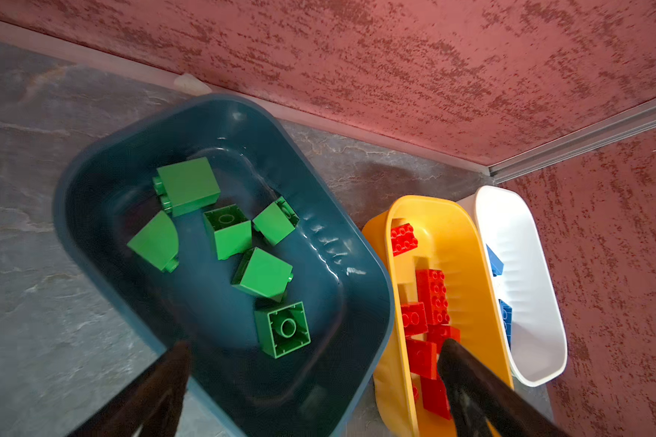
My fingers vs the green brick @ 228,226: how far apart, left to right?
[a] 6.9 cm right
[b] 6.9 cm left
b
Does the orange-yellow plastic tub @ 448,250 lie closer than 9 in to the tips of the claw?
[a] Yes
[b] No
b
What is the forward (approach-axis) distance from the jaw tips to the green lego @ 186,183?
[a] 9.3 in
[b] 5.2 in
b
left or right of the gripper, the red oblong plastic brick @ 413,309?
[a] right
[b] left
a
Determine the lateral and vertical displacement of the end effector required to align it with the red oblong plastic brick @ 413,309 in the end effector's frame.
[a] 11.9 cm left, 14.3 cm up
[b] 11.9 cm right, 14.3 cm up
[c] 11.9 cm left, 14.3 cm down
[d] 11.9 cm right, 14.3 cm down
d
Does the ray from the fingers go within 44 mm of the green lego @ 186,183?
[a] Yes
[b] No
b
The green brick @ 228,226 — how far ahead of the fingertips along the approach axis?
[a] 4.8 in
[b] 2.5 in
a
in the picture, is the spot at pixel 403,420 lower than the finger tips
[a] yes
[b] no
a
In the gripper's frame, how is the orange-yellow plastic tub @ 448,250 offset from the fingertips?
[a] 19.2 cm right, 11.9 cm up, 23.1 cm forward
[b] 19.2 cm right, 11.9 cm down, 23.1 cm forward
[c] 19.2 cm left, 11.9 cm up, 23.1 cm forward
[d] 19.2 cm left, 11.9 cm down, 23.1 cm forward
b
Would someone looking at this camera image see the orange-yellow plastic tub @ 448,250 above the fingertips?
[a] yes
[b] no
a
